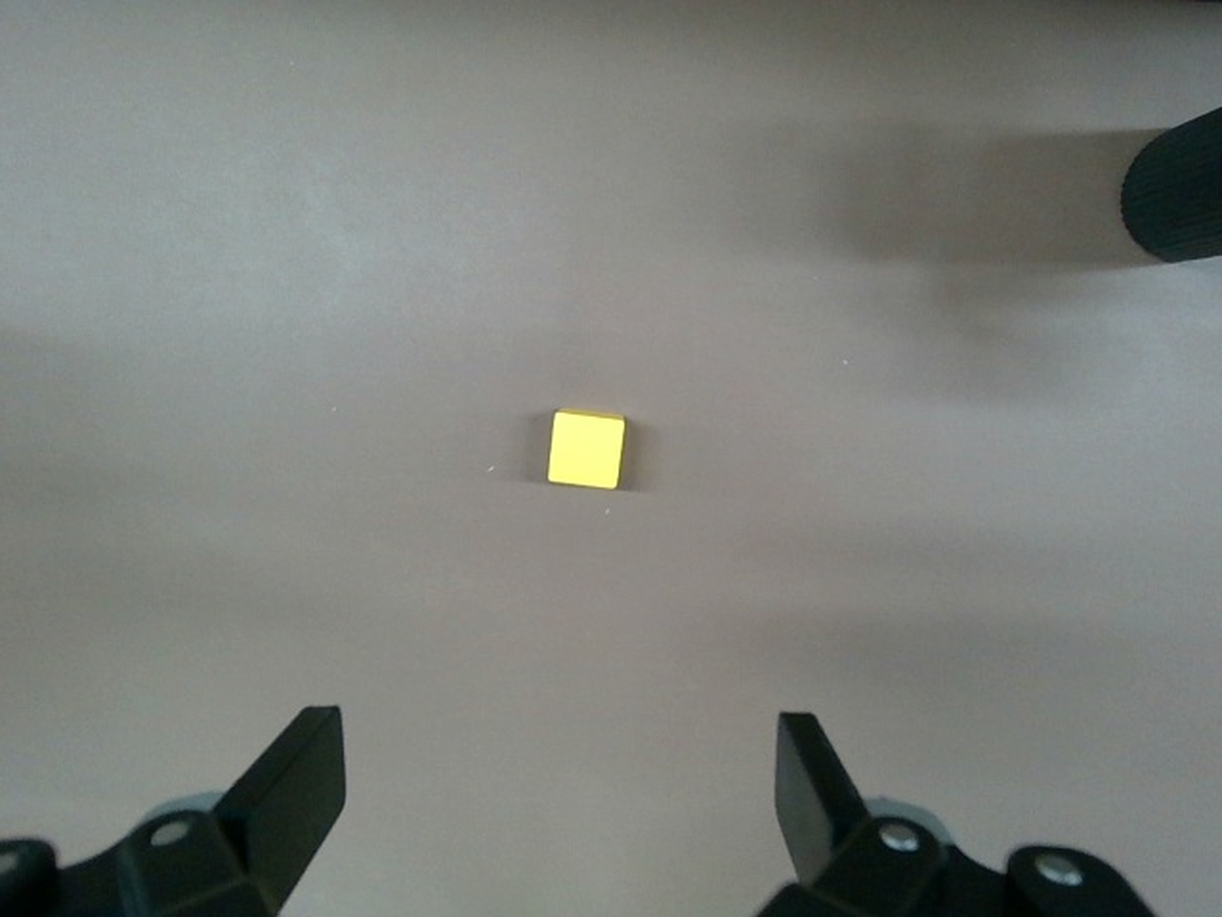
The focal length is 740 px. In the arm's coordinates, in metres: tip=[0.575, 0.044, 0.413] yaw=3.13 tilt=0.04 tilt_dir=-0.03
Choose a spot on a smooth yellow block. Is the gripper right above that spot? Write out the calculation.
Smooth yellow block: pixel (587, 440)
Going straight down, the gripper lands at: (614, 485)
Offset right in the image: about -0.018 m
Offset up in the image: about 0.033 m
Image right, in the arm's axes = (cos(yaw), sin(yaw)) = (cos(3.13), sin(3.13)) = (-1.000, 0.012)
Image up, in the arm's axes = (-sin(yaw), cos(yaw)) = (-0.012, -1.000)
Move = offset right * image right + offset up * image up = -0.018 * (-1.000, 0.012) + 0.033 * (-0.012, -1.000) = (0.018, -0.033) m
New position = tip + move = (0.575, 0.044) + (0.018, -0.033) = (0.593, 0.011) m
Distance to move = sqrt(0.018^2 + (-0.033)^2) = 0.038 m
Lined up (within 0.02 m)? 0.038 >= 0.02, so no
